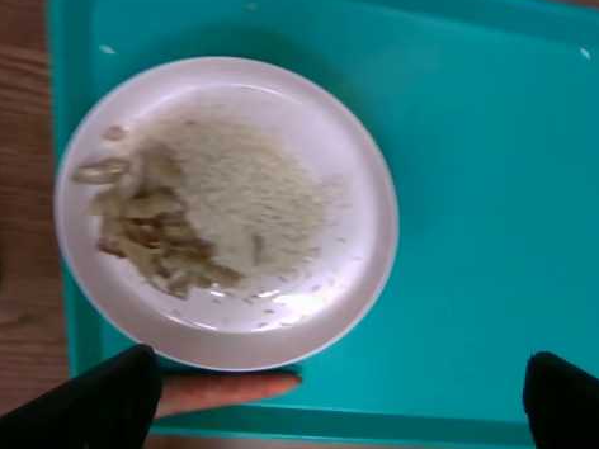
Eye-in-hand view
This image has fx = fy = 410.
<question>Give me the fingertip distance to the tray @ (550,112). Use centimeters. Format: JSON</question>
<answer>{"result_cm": 21.9}</answer>
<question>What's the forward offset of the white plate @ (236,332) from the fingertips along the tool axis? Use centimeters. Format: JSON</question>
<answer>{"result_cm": 14.1}</answer>
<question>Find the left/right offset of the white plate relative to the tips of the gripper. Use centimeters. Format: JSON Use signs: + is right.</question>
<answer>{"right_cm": -7.0}</answer>
